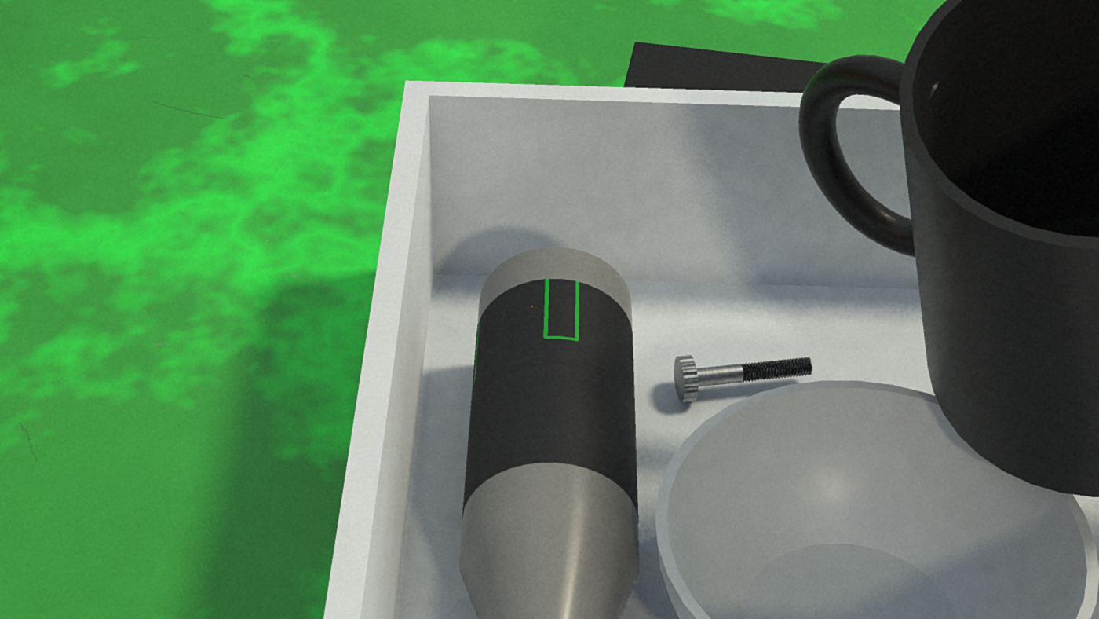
### Could you check which is nearer to the camera, the spot at (1005, 381) or the bolt at (732, 374)?
the spot at (1005, 381)

### The mug at (974, 262) is how far from the camera?
374 mm

### closer to camera: the spot at (159, 215) or the spot at (1085, 220)?
the spot at (1085, 220)

### Quick one: the spot at (324, 567) or the spot at (354, 554), which is farther out from the camera?
the spot at (324, 567)

### What is the distance between the camera and the spot at (747, 523)?
466 mm

### The spot at (956, 231) — depth?
371 mm

